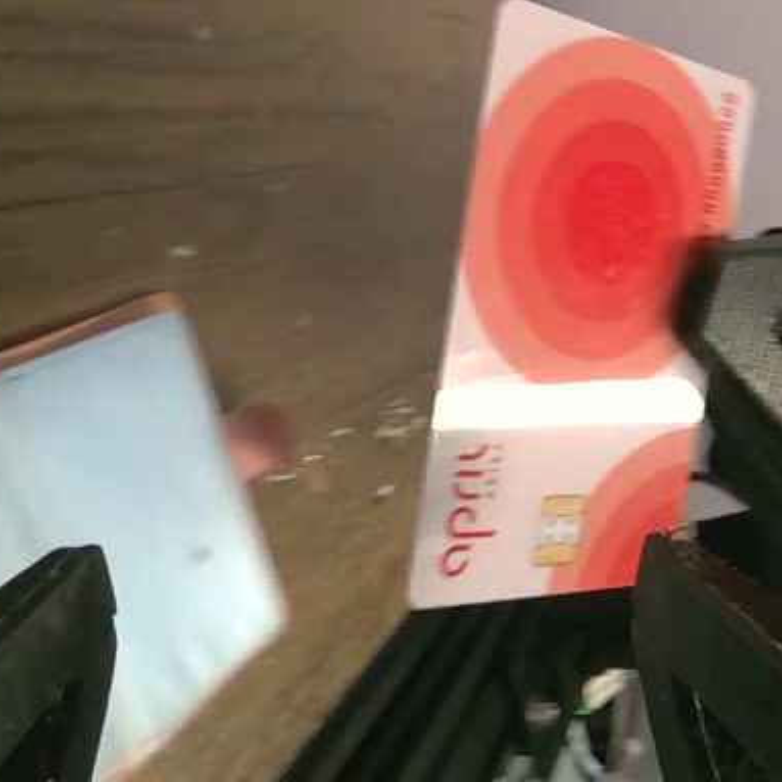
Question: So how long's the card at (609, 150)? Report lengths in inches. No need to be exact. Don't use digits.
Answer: three inches

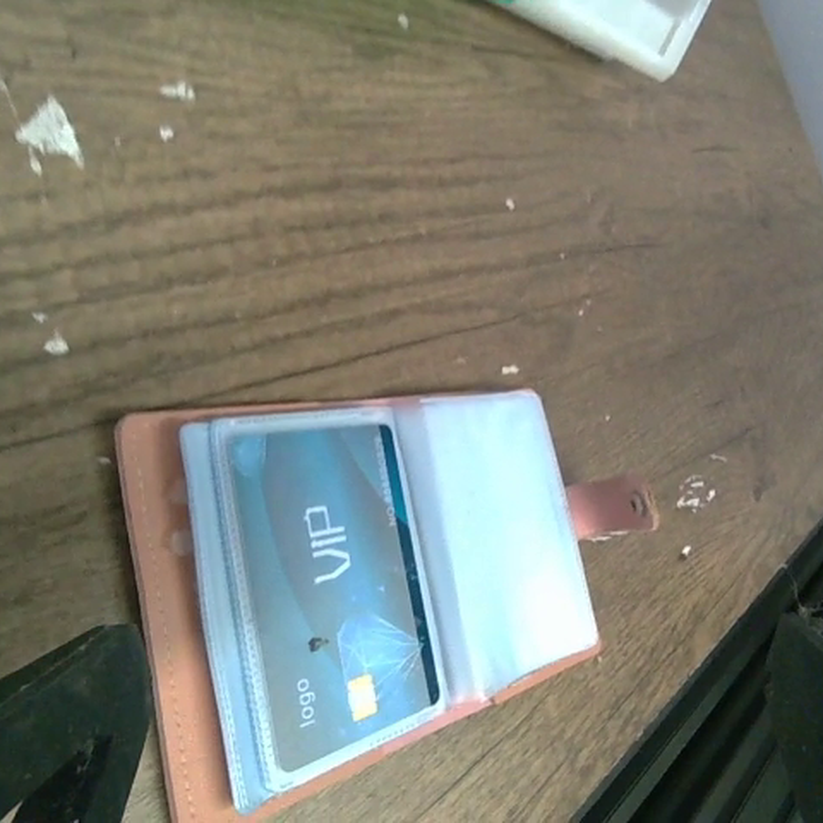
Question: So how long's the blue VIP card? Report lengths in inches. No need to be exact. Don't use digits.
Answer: three inches

